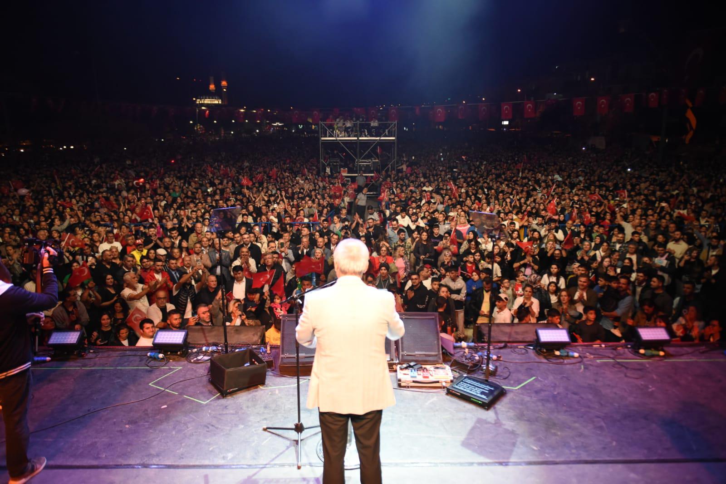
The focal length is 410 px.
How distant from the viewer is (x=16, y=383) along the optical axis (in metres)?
2.34

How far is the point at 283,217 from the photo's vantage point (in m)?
9.16

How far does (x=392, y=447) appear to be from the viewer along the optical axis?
2730mm

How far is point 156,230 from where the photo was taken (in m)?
6.93

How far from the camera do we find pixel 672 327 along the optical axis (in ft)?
15.0

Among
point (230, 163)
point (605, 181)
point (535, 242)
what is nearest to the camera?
point (535, 242)

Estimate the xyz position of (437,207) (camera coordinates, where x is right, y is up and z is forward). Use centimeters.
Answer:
(173, 79, 948)

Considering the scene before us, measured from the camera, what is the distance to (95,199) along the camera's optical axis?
10.2 m

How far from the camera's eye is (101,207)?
9188 mm

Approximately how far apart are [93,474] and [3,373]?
2.62 ft

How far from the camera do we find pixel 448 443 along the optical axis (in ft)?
9.06

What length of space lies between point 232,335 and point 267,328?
0.49 metres

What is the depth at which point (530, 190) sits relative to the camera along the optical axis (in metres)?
11.8

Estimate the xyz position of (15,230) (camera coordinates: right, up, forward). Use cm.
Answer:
(-567, 19, 668)

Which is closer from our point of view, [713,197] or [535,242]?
[535,242]

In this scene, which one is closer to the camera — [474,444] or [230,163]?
[474,444]

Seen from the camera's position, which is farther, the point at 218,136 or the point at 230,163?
the point at 218,136

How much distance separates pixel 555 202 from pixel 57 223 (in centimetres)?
980

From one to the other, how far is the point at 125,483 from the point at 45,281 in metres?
1.31

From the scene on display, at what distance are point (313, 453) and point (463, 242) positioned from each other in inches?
187

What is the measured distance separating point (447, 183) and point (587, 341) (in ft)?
30.1

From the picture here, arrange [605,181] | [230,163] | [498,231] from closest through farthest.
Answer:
[498,231] → [605,181] → [230,163]

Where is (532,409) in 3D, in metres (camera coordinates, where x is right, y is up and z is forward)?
(1.31, -1.29, 3.16)
